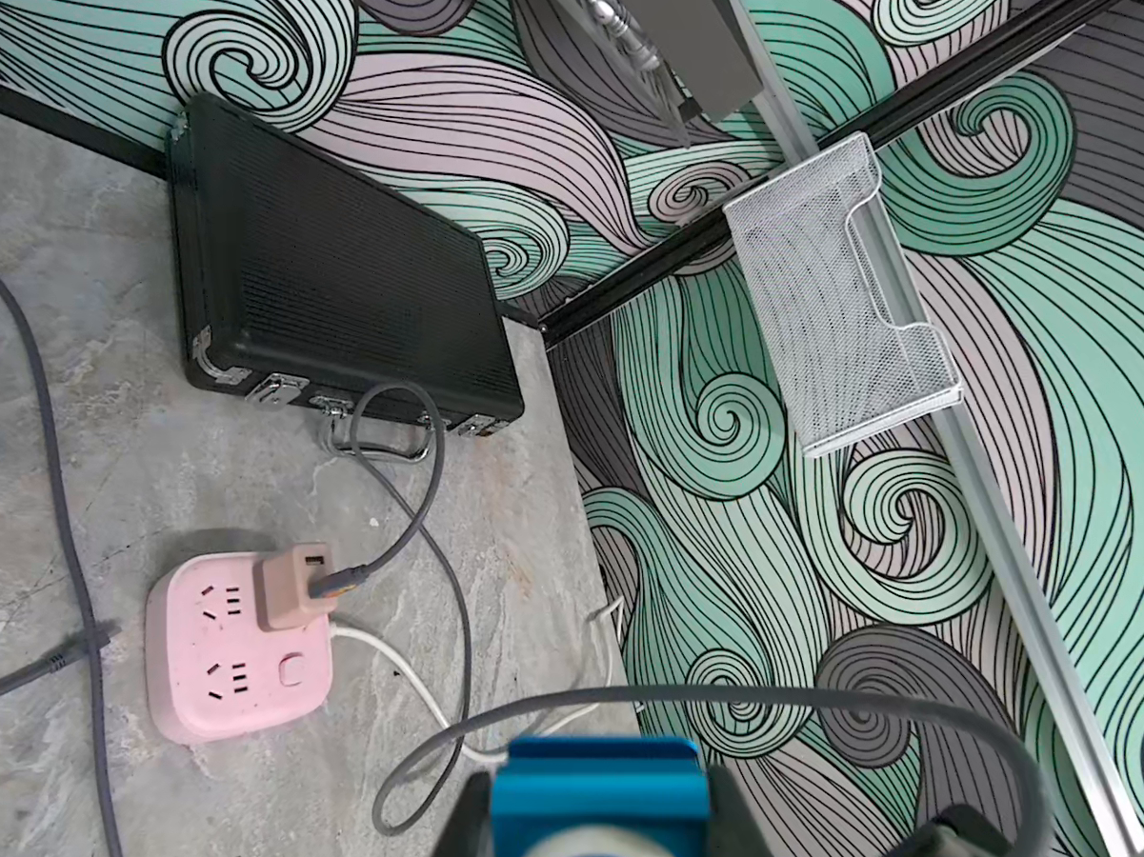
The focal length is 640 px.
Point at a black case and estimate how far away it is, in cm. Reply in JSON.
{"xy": [334, 288], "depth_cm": 49.4}
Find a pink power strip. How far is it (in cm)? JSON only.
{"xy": [232, 677], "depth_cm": 36.9}
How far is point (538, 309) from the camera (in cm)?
89.0
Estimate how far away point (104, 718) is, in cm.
33.1
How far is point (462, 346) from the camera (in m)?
0.598
